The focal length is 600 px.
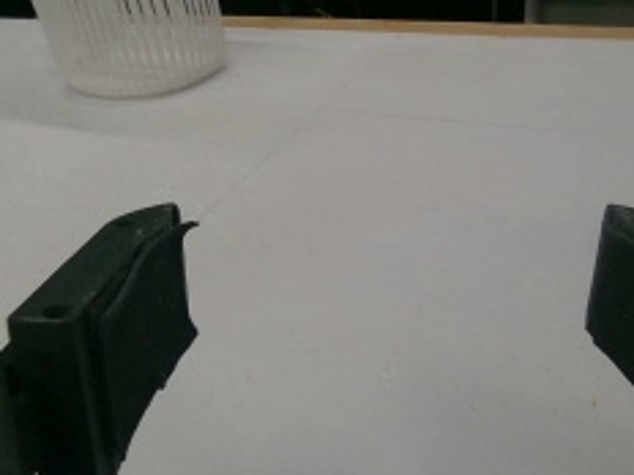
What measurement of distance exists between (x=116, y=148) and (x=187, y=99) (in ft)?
0.231

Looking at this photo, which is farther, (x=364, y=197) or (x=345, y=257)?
(x=364, y=197)

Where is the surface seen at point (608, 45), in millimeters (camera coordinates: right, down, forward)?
(197, -130, 390)

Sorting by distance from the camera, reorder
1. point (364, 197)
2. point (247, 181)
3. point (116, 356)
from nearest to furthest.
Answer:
point (116, 356), point (364, 197), point (247, 181)

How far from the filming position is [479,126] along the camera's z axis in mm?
315

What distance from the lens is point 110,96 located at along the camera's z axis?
0.412 meters

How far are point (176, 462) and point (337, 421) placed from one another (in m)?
0.047

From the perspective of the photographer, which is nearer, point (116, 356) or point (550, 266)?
point (116, 356)

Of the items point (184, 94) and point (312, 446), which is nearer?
point (312, 446)

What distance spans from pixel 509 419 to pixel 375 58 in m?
0.312

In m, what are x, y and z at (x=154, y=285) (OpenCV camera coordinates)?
(-0.023, 0.007, 0.085)

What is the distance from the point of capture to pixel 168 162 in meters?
0.325

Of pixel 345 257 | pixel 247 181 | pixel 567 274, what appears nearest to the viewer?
pixel 567 274

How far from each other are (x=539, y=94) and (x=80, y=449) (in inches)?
12.99

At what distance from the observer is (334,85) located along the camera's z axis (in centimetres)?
38.9

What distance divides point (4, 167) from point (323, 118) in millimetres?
186

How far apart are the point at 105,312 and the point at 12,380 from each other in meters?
0.012

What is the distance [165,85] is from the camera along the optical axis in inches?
15.97

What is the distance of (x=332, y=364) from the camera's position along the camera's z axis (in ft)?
0.632

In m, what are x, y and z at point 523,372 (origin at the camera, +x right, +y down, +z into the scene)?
(0.063, 0.042, 0.180)

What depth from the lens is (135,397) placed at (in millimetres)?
81

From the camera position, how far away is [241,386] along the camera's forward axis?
19.0 cm

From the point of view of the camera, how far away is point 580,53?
1.262ft
